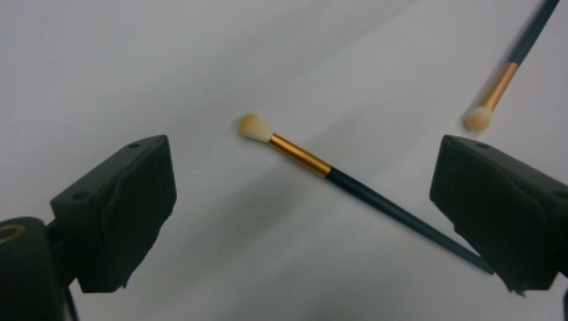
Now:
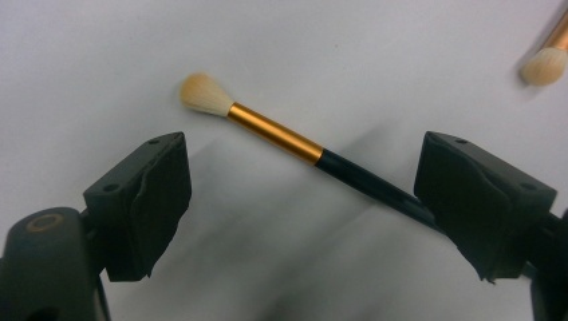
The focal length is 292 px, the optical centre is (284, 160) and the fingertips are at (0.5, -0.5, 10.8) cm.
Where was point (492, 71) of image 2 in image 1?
[446, 120]
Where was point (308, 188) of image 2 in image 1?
[315, 196]
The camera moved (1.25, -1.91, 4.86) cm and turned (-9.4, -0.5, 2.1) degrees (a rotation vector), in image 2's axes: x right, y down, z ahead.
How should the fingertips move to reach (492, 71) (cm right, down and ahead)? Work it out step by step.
Match in image 1: (446, 120)
Lens distortion: small
Corrected for the turn = (446, 120) rotated by (9.4, 0.5, -2.1) degrees = (453, 63)
Disparity in x = 453 - 492 = -39 px
Pixels from centre = 453 - 284 = 169 px
Depth = (focal length × move right - pixels from centre × move ahead) / disparity = (292 × 1.25 - 169 × 4.86) / (-39) = (365 - 821.34) / (-39) = -456.34 / (-39) = 11.7 cm
Right of the camera = (x - centre x) × depth / focal length = (492 - 284) × 11.7 / 292 = 8.3 cm
Down from the camera = (y - centre y) × depth / focal length = (71 - 160) × 11.7 / 292 = -3.6 cm
Offset = (right, down, depth) - fingertips = (8.3, -3.6, 11.7) - (0.5, -0.5, 10.8) = (7.8, -3.1, 0.9) cm
Is that point where the fingertips would close? no
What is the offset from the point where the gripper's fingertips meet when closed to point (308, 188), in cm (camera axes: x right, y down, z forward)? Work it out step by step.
Match in image 1: (315, 196)
Lens distortion: small
Corrected for the turn = (315, 196) rotated by (9.4, 0.5, -2.1) degrees = (318, 147)
Disparity in y = 147 - 188 = -41 px
Pixels from centre = 147 - 160 = -13 px
Depth = (focal length × move down - pixels from centre × move ahead) / disparity = (292 × (-1.91) - (-13) × 4.86) / (-41) = (-557.72 - (-63.18)) / (-41) = -494.54 / (-41) = 12.1 cm
Right of the camera = (x - centre x) × depth / focal length = (308 - 284) × 12.1 / 292 = 1.0 cm
Down from the camera = (y - centre y) × depth / focal length = (188 - 160) × 12.1 / 292 = 1.2 cm
Offset = (right, down, depth) - fingertips = (1.0, 1.2, 12.1) - (0.5, -0.5, 10.8) = (0.5, 1.7, 1.3) cm
Is that point where the fingertips would close? no
